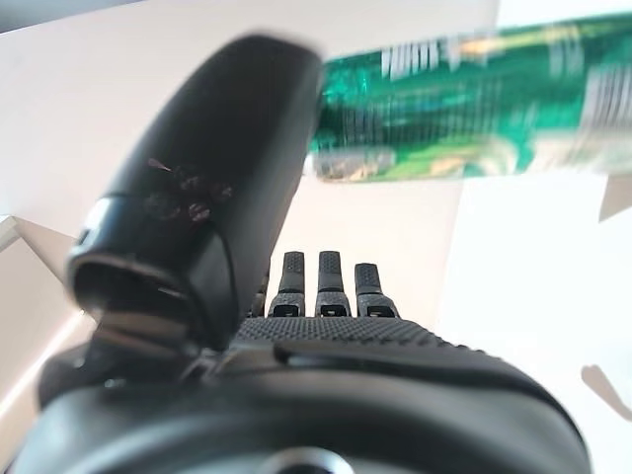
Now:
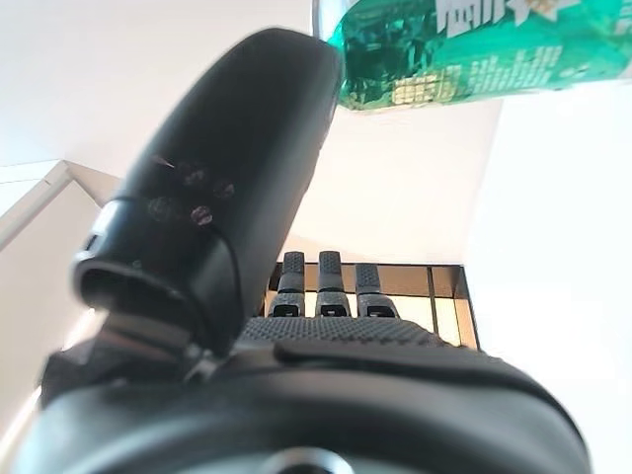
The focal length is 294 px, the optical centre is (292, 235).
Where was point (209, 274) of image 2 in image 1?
on the gripper
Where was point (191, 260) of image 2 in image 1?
on the gripper
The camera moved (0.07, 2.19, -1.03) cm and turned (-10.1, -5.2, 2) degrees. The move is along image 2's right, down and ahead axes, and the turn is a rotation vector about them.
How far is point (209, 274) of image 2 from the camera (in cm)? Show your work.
Match in image 1: it moves with the camera, so can't triangulate
Estimated depth ≈ 5.2 cm
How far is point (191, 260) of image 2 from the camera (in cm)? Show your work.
Match in image 1: it moves with the camera, so can't triangulate
Estimated depth ≈ 5.1 cm
